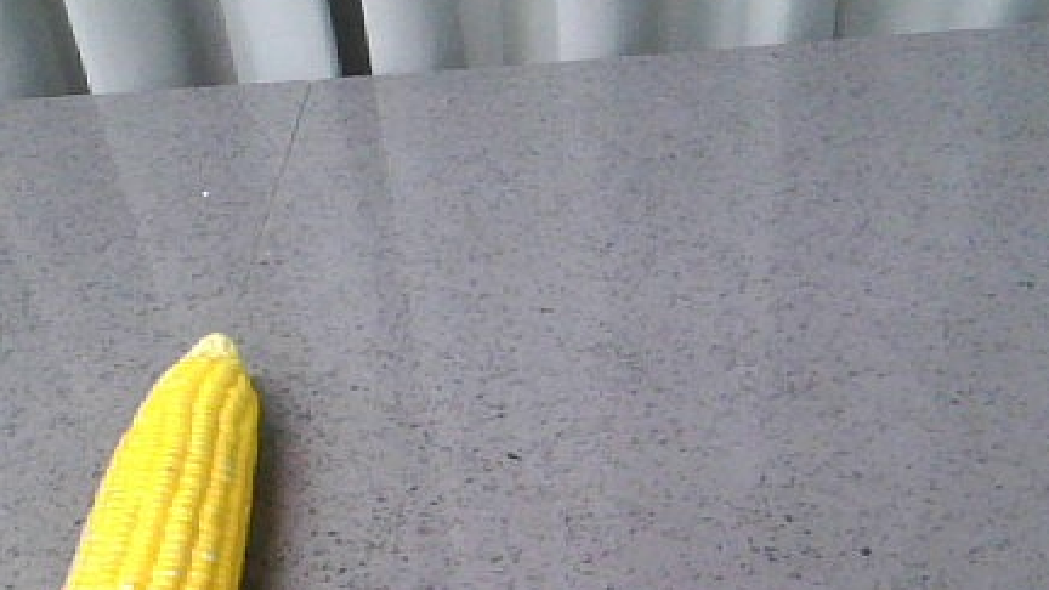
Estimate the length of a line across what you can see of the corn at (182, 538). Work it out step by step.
True size ≈ 4.6 cm
Endpoints: (94, 509), (241, 558)
Apparent size = √((241 - 94)² + (558 - 509)²) = 155 px
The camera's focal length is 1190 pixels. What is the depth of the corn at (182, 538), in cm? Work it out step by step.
Distance = focal length · true size / apparent size = 1190 · 4.6 / 155 = 35.3 cm
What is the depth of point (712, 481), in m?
0.42
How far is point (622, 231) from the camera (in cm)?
55.4
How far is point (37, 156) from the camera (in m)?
0.67
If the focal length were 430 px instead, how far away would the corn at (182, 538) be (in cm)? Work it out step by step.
Distance = focal length · true size / apparent size = 430 · 4.6 / 155 = 12.8 cm
